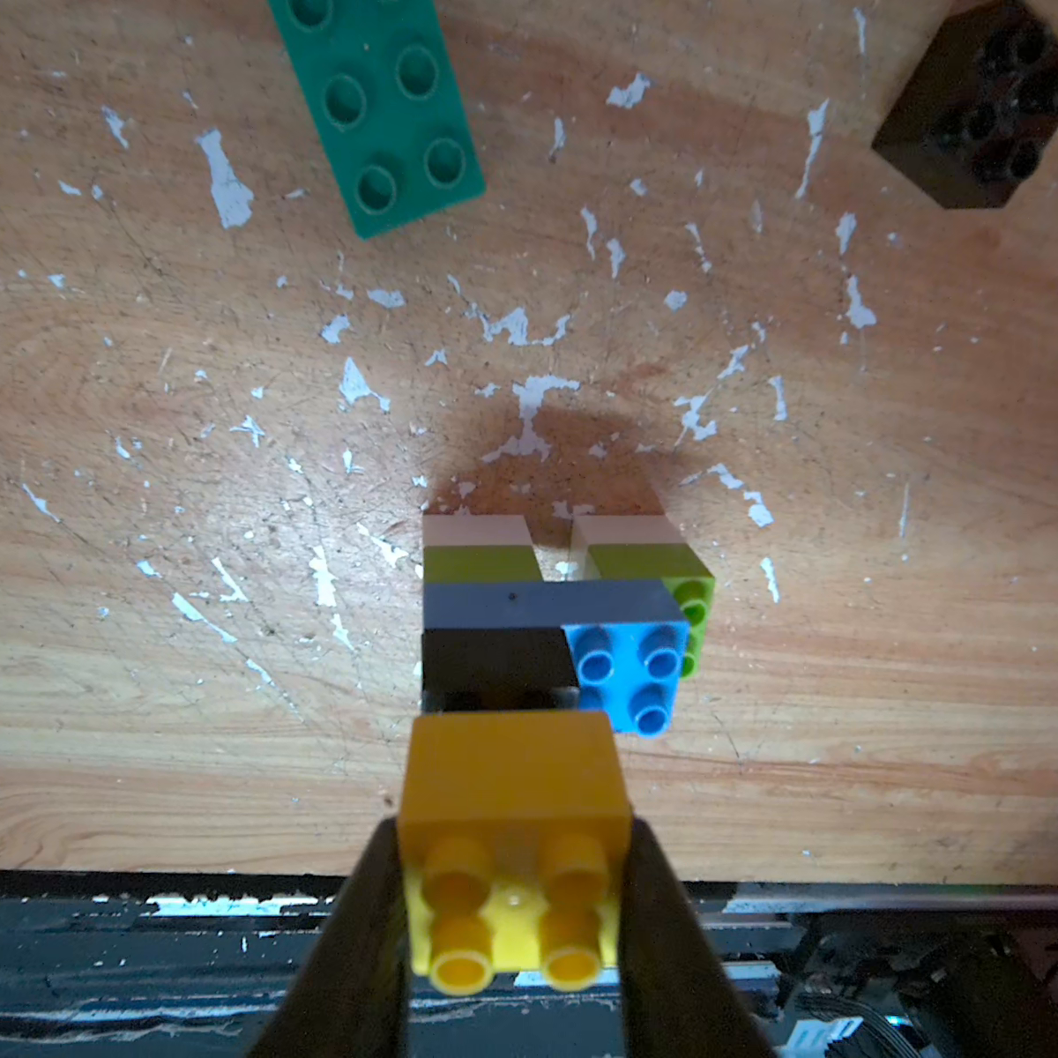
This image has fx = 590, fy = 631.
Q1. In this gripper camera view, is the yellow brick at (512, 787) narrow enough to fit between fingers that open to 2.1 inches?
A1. Yes.

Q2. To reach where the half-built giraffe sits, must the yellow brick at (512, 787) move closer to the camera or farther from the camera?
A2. Farther.

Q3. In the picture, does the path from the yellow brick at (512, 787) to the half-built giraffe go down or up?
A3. Up.

